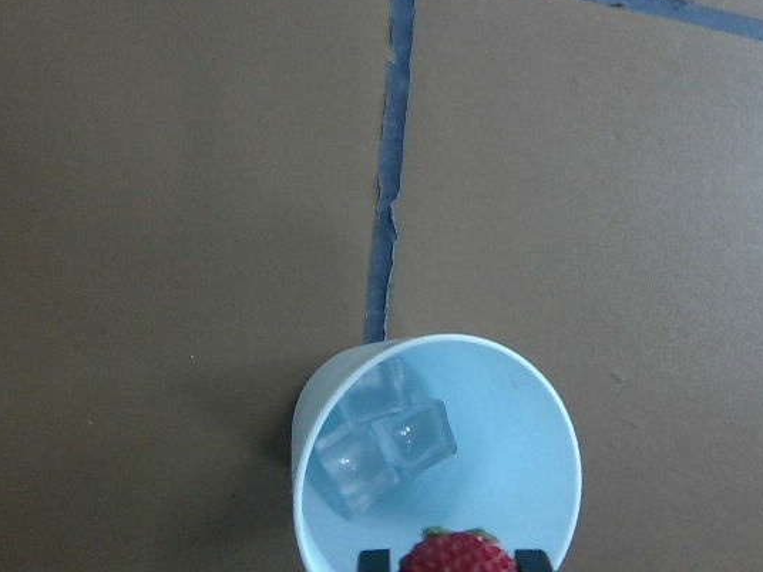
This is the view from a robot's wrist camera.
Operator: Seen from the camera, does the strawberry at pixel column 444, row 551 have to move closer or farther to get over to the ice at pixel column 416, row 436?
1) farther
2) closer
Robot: 1
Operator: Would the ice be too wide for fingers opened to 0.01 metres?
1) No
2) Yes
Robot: 2
